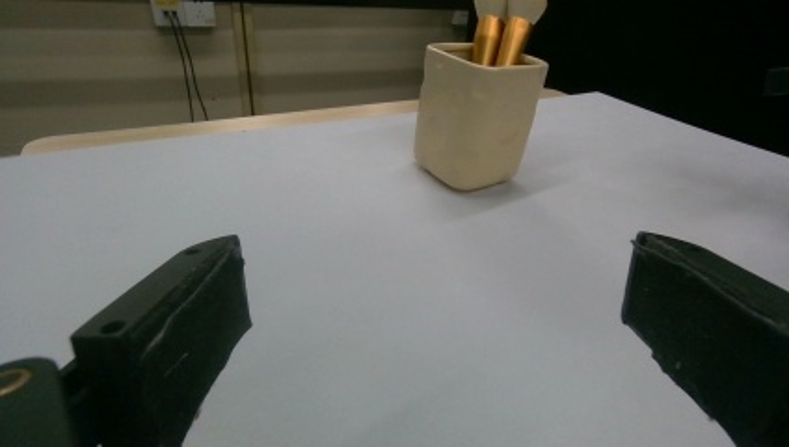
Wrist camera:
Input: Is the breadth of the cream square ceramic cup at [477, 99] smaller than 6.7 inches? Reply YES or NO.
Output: YES
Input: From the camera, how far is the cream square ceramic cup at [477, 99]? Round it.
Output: Approximately 30 centimeters
